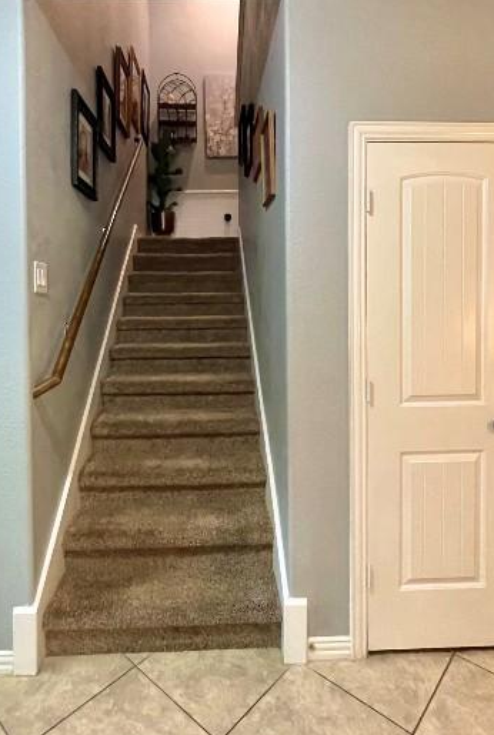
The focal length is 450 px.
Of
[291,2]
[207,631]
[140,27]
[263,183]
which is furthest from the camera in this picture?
[140,27]

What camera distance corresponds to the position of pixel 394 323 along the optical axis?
169 cm

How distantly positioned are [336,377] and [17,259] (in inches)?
48.5

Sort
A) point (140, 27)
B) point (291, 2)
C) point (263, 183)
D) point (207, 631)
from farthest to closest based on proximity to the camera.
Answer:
point (140, 27) > point (263, 183) > point (207, 631) > point (291, 2)

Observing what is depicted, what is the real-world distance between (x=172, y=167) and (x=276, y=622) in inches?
180

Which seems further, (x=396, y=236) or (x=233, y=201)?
(x=233, y=201)

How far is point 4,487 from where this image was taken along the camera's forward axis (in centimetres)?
163

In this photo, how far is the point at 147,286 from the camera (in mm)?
3500

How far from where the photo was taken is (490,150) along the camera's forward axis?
163 centimetres

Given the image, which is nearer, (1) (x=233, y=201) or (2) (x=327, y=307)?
(2) (x=327, y=307)

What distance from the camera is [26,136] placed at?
1494mm

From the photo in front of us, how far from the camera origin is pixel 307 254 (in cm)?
163

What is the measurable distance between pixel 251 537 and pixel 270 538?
8cm

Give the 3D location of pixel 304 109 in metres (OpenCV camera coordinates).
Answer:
(0.21, -0.94, 1.55)

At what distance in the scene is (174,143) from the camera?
16.0 feet

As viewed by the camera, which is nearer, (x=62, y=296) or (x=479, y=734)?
(x=479, y=734)

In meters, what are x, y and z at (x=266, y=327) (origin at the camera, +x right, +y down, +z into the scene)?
(0.09, -0.21, 2.22)

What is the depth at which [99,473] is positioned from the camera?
2247 millimetres

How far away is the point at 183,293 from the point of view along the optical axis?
3.36 meters

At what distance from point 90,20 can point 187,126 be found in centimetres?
264

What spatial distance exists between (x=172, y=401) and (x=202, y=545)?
864mm

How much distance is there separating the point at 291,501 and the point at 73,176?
5.74ft

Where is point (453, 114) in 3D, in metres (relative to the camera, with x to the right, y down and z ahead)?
(0.75, -0.93, 1.60)
